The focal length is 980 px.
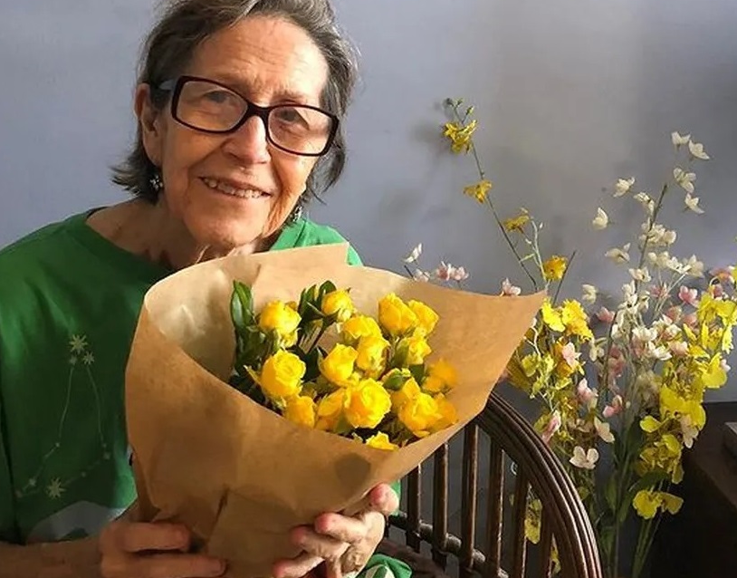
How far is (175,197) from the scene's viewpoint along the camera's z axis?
1081 mm

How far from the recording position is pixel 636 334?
4.99ft

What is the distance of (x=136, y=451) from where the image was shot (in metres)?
0.82

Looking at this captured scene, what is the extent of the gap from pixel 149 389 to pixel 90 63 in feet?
2.98

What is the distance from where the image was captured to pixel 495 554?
4.32 ft

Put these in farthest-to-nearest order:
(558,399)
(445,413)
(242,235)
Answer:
(558,399)
(242,235)
(445,413)

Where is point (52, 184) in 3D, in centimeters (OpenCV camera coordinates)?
(-51, -17, 156)

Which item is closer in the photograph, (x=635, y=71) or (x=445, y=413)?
(x=445, y=413)

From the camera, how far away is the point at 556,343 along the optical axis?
1540mm

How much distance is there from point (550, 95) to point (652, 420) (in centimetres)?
56

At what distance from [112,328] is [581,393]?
2.55 ft

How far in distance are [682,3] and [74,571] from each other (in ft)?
4.26

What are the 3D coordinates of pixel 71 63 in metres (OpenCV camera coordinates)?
(-0.46, -0.35, 1.51)

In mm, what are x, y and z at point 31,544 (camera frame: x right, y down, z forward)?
(-368, 279, 1074)

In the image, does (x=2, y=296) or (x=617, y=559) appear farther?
(x=617, y=559)

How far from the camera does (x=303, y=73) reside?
3.51ft

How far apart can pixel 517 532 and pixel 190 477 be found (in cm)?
62

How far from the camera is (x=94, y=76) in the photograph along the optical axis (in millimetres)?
1523

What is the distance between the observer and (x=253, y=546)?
796mm

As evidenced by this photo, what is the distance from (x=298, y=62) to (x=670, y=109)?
2.83ft

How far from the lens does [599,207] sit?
5.63ft

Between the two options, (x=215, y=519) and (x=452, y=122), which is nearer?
(x=215, y=519)

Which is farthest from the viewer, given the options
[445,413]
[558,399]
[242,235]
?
[558,399]
